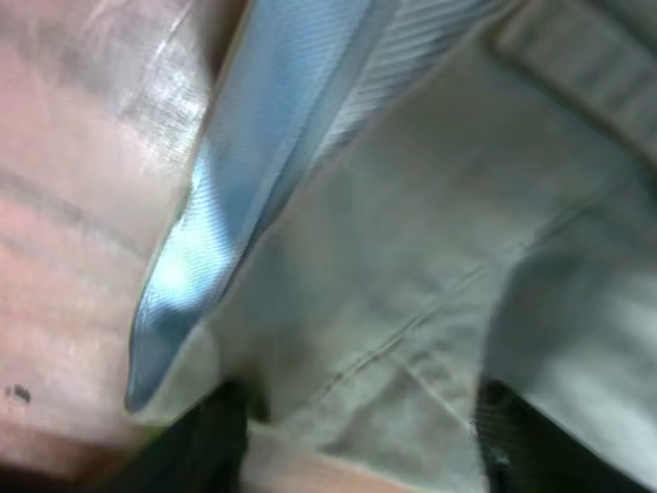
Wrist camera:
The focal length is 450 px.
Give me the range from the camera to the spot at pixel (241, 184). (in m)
approx. 0.083 m
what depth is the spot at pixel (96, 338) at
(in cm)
approx. 11.9 cm
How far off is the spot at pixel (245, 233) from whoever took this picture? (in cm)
approx. 8.9 cm
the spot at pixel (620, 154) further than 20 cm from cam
no
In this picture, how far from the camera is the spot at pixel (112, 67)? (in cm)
approx. 7.6 cm
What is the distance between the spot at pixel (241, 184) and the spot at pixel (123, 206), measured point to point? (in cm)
approx. 2.8 cm
